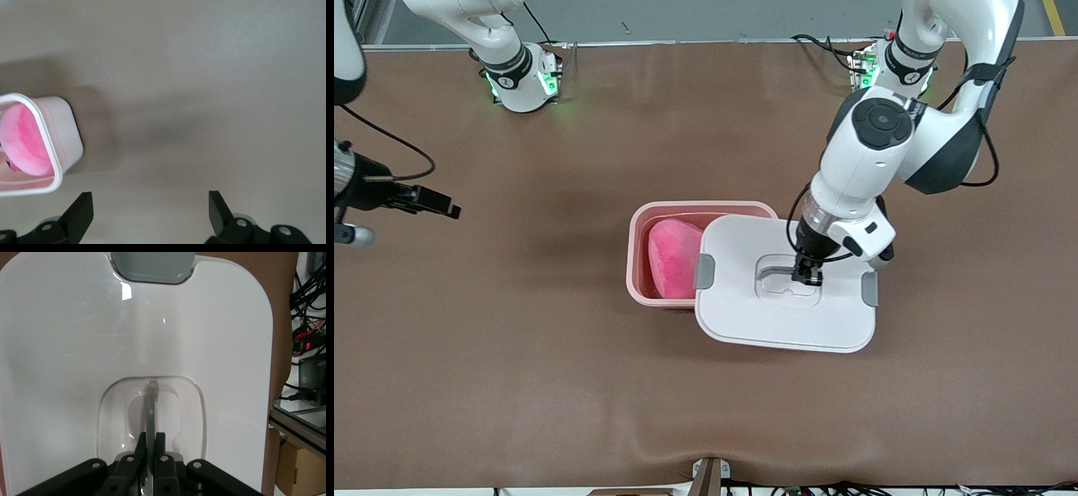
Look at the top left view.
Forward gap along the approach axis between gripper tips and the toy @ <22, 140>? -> 10.9 in.
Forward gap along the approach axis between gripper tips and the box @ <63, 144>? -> 12.2 in.
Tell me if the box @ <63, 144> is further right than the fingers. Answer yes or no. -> No.
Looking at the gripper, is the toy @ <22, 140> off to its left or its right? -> Left.
